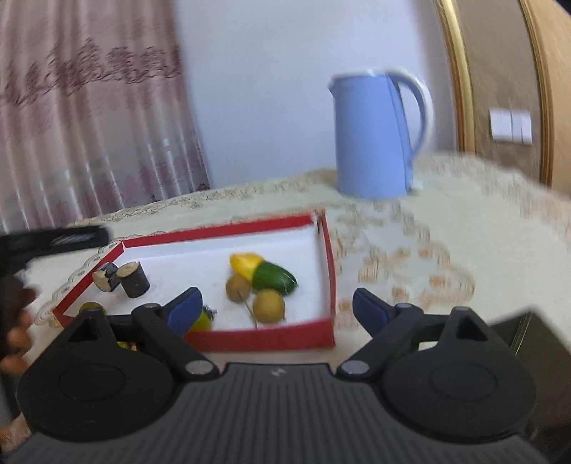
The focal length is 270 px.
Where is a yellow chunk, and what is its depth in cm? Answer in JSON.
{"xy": [244, 265], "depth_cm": 26.8}
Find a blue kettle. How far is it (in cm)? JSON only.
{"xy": [375, 154], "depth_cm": 41.9}
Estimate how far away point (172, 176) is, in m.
1.271
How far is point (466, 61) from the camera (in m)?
0.559
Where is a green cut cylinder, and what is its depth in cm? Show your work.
Pixel: (268, 274)
Edges: (253, 274), (296, 282)
Size in the image = sqrt((296 - 253)^2 + (282 - 274)^2) = 44 px
Physical size: about 4.0 cm
Distance = focal length * physical size / size in the image = 270 * 4.0 / 44 = 24.5 cm
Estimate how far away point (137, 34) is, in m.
0.935
